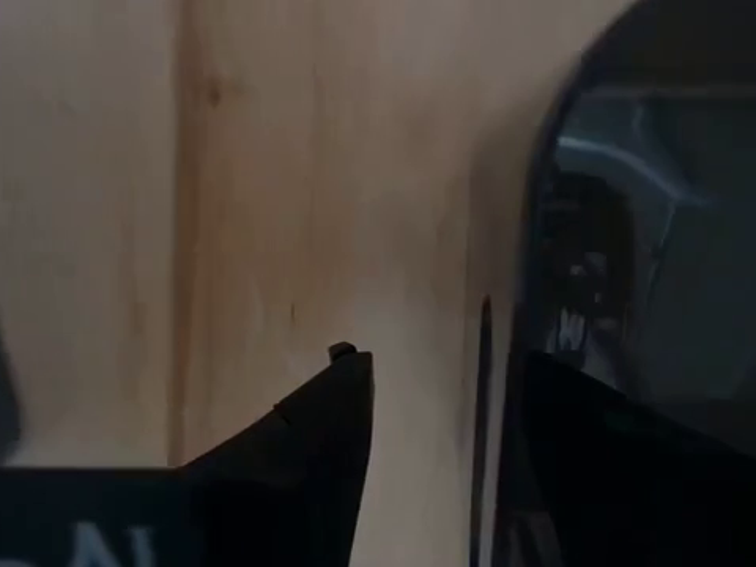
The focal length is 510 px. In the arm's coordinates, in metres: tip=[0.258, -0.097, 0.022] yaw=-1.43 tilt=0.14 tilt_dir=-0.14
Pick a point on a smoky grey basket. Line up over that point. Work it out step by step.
Smoky grey basket: pixel (720, 237)
Spot straight below the gripper: (437, 322)
Error right in the image ≈ 0.082 m
Error up in the image ≈ 0.026 m
Image right, in the arm's axes = (cos(yaw), sin(yaw)) = (cos(-1.43), sin(-1.43)) = (0.140, -0.990)
Image up, in the arm's axes = (-sin(yaw), cos(yaw)) = (0.990, 0.140)
Move = error right × image right + error up × image up = 0.082 × (0.140, -0.990) + 0.026 × (0.990, 0.140) = (0.037, -0.078) m
Target = tip + move = (0.258, -0.097) + (0.037, -0.078) = (0.295, -0.175) m
Distance to move = √(0.037² + (-0.078)²) = 0.086 m
Already lined up (within 0.02 m)? 0.086 ≥ 0.02, so no
